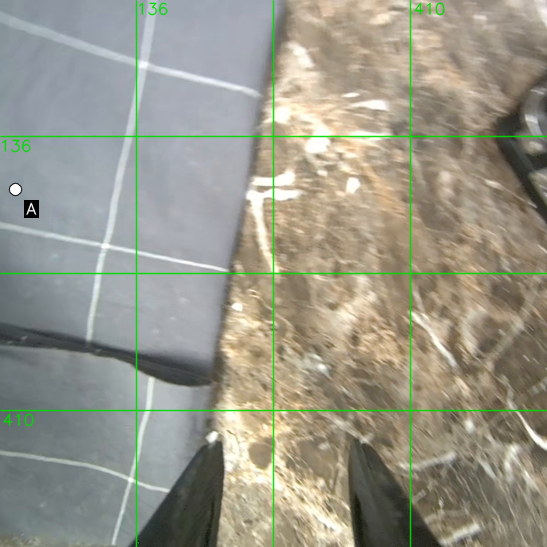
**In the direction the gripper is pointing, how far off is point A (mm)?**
84

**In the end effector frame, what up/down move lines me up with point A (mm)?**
up: 59

